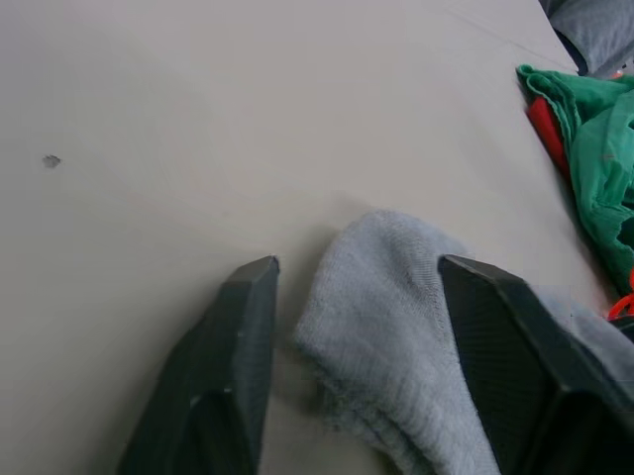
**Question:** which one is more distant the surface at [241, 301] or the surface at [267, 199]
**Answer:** the surface at [267, 199]

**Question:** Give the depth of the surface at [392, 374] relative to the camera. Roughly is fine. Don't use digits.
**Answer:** ninety millimetres

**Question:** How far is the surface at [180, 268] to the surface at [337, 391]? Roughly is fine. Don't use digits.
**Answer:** forty-seven millimetres

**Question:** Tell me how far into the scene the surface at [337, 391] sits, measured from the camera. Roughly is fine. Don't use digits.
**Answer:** eighty-seven millimetres

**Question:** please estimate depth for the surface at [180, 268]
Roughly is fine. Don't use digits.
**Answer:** ninety-five millimetres

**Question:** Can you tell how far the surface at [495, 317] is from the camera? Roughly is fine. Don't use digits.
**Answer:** seventy-one millimetres

